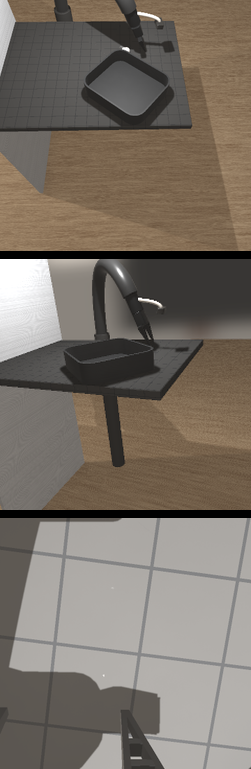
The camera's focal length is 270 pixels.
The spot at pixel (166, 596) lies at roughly 15.5 cm from the camera.
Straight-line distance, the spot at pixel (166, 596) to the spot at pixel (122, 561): 3.1 cm.
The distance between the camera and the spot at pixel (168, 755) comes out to 16.6 cm.
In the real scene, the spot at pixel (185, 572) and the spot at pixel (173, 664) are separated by 5.2 cm, point to point.
